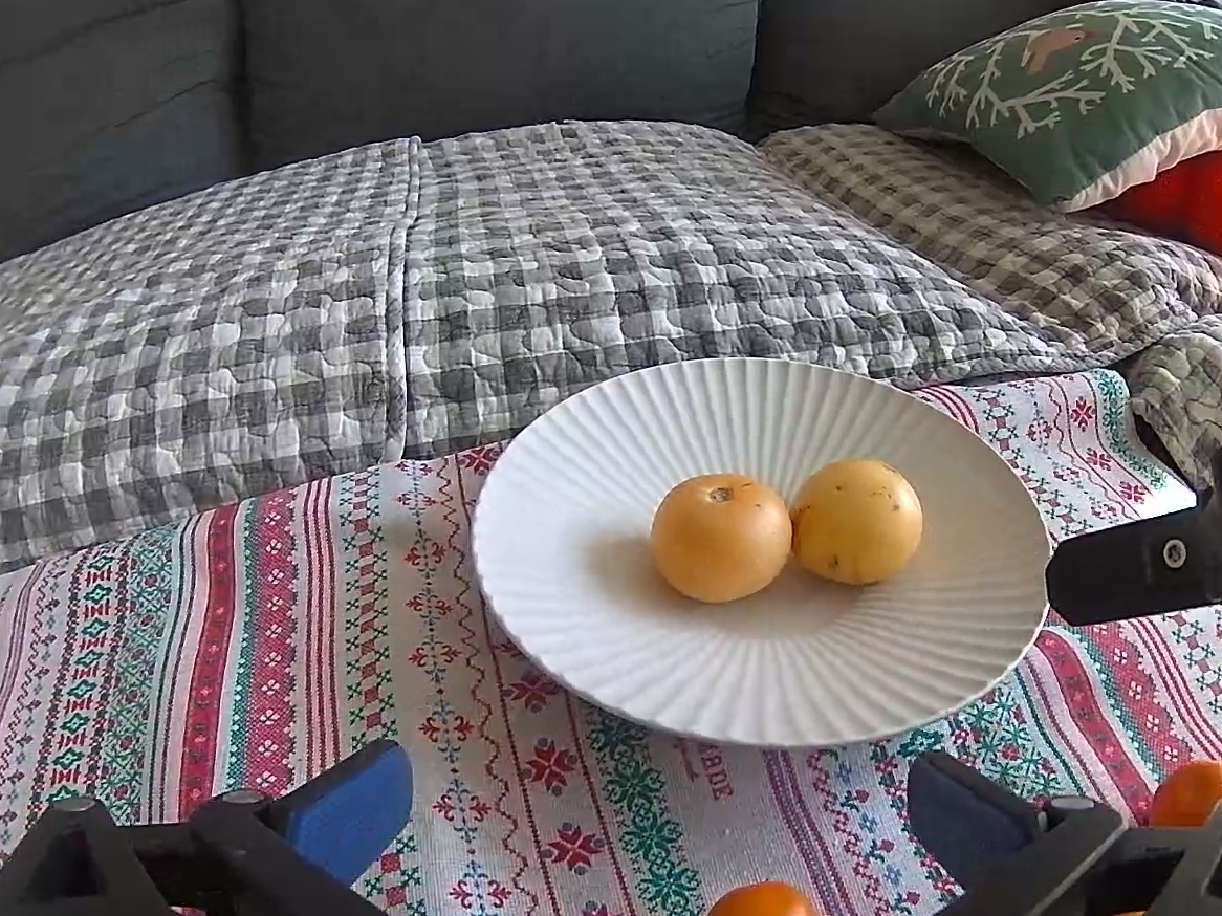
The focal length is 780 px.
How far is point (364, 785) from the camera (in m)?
0.118
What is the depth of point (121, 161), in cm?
60.7
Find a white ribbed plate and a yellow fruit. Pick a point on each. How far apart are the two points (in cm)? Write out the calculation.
White ribbed plate: at (579, 528), depth ≈ 29.7 cm
Yellow fruit: at (854, 519), depth ≈ 27.4 cm
Offset in the image plane ≈ 10.0 cm
Depth offset = 29.7 − 27.4 = 2.3 cm
Total distance = √(offset in the image plane² + depth offset²) = √(10.0² + 2.3²) = 10.3 cm
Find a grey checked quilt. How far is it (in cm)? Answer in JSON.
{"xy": [475, 275], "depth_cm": 39.6}
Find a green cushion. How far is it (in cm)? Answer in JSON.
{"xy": [1103, 87], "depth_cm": 42.0}
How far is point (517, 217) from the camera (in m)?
0.464
